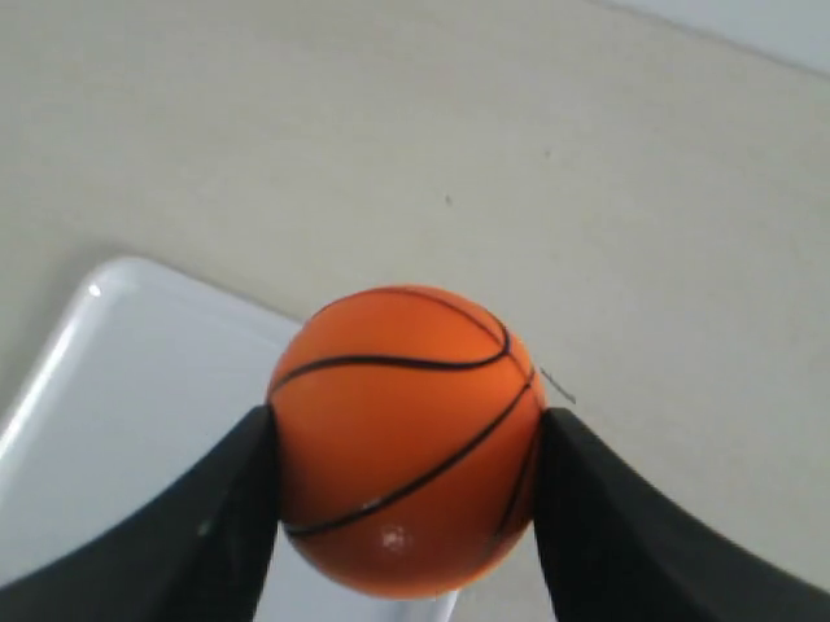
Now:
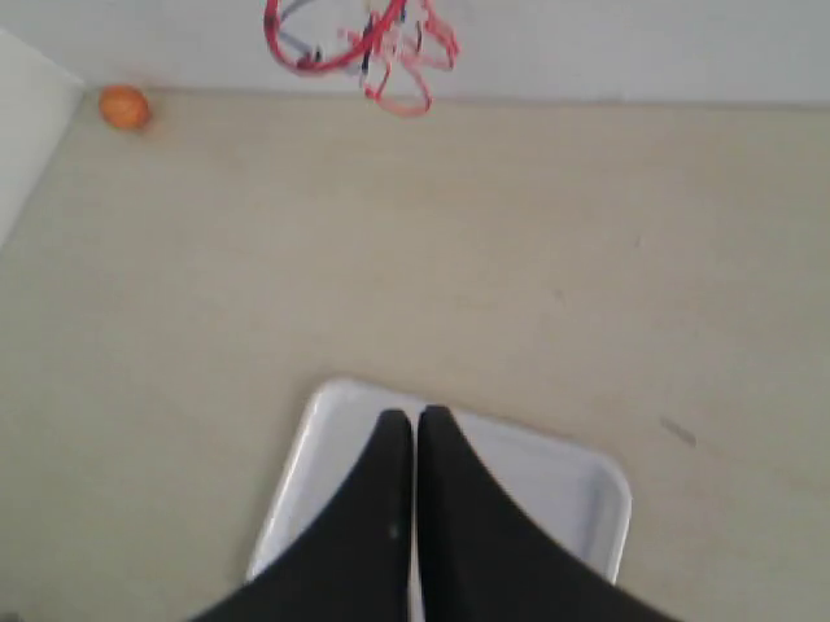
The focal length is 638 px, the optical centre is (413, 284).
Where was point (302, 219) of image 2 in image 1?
[111, 36]
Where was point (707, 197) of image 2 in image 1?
[635, 120]
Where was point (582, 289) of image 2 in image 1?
[486, 196]
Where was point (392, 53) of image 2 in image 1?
out of view
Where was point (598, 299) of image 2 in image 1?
[503, 210]
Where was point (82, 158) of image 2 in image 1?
out of view
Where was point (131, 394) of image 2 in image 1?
out of view
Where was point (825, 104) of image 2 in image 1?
[768, 49]
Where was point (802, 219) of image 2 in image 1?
[728, 163]
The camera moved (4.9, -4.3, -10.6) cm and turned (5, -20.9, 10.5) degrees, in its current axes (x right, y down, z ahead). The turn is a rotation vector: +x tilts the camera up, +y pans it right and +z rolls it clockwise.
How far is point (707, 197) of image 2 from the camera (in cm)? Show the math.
Same point in image 1: (635, 120)
Lens distortion: small
With the camera's turn undone = (635, 120) rotated by (-5, 20.9, -10.5) degrees = (899, 81)
Shift in x = 899 - 707 = 192 px
Pixels from centre = 899 - 413 = 486 px
Depth = (focal length × move right - pixels from centre × move ahead) / shift = (638 × 4.9 - 486 × (-10.6)) / 192 = (3126.2 - (-5151.6)) / 192 = 8277.8 / 192 = 43.1 cm
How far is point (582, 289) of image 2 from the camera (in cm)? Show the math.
Same point in image 1: (486, 196)
Lens distortion: small
With the camera's turn undone = (486, 196) rotated by (-5, 20.9, -10.5) degrees = (726, 210)
Shift in x = 726 - 582 = 144 px
Pixels from centre = 726 - 413 = 313 px
Depth = (focal length × move right - pixels from centre × move ahead) / shift = (638 × 4.9 - 313 × (-10.6)) / 144 = (3126.2 - (-3317.8)) / 144 = 6444 / 144 = 44.8 cm
